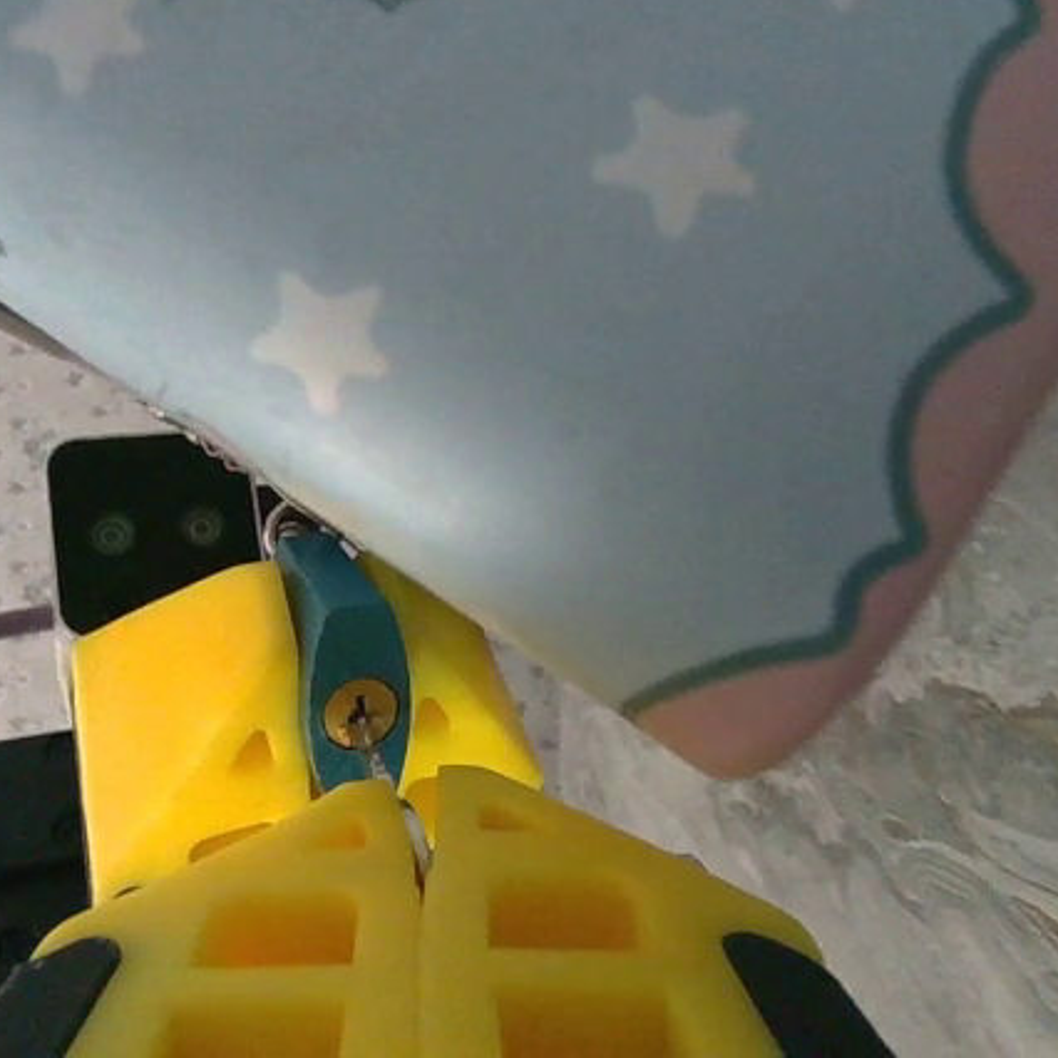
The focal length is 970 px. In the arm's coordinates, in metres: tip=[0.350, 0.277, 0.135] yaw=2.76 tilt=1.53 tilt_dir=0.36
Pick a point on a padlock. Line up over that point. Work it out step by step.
Padlock: at (348, 656)
Spot straight below the gripper: right of the image
Offset right in the image ~ -0.017 m
Offset up in the image ~ 0.000 m
Image right, in the arm's axes = (cos(yaw), sin(yaw)) = (cos(2.76), sin(2.76)) = (-0.928, 0.372)
Image up, in the arm's axes = (-sin(yaw), cos(yaw)) = (-0.372, -0.928)
Move = offset right * image right + offset up * image up = -0.017 * (-0.928, 0.372) + 0.000 * (-0.372, -0.928) = (0.016, -0.006) m
Target = tip + move = (0.350, 0.277) + (0.016, -0.006) = (0.366, 0.271) m
Length of the move = sqrt(0.016**2 + (-0.006)**2) = 0.017 m
Already lined up (within 0.02 m)? 0.017 < 0.02, so yes
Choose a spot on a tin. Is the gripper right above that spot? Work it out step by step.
Tin: at (604, 239)
Spot straight below the gripper: right of the image
Offset right in the image ~ -0.023 m
Offset up in the image ~ 0.063 m
Image right, in the arm's axes = (cos(yaw), sin(yaw)) = (cos(2.76), sin(2.76)) = (-0.928, 0.372)
Image up, in the arm's axes = (-sin(yaw), cos(yaw)) = (-0.372, -0.928)
Move = offset right * image right + offset up * image up = -0.023 * (-0.928, 0.372) + 0.063 * (-0.372, -0.928) = (-0.002, -0.067) m
Target = tip + move = (0.350, 0.277) + (-0.002, -0.067) = (0.348, 0.210) m
Length of the move = sqrt((-0.002)**2 + (-0.067)**2) = 0.067 m
Lined up (within 0.02 m)? 0.067 >= 0.02, so no
